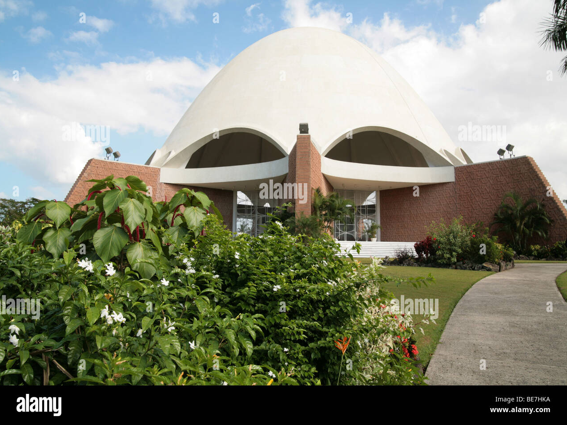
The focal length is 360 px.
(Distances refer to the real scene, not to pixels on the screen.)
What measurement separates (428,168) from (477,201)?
3.59m

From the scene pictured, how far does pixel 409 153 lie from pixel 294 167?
16.3 meters

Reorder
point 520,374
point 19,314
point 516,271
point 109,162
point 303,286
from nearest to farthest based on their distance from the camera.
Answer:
point 19,314 < point 303,286 < point 520,374 < point 516,271 < point 109,162

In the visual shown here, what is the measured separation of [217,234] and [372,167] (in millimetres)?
21697

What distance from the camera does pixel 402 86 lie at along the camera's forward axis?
29239 mm

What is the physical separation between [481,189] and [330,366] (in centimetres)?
2355

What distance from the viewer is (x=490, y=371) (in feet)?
11.1

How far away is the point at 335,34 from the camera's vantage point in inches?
1205

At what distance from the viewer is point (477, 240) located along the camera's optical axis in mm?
14262

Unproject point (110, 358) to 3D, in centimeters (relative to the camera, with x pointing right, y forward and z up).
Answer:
(-62, 131, -52)

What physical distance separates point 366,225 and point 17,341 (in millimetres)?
26729

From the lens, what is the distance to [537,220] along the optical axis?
19820 mm

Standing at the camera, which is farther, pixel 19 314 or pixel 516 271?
pixel 516 271

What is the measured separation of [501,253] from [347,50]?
2087 cm

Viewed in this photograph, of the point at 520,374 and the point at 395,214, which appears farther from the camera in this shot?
the point at 395,214

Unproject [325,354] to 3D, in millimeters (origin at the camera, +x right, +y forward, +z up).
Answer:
(280, 2416, -939)

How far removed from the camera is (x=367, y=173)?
75.9ft

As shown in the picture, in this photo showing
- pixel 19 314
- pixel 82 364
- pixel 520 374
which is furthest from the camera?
pixel 520 374

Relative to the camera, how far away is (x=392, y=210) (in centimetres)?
2594

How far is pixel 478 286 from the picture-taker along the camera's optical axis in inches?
334

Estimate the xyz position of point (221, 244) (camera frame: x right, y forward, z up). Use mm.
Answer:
(-452, 2666, -236)

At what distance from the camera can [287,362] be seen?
2174 mm

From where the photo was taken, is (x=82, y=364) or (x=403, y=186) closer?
(x=82, y=364)
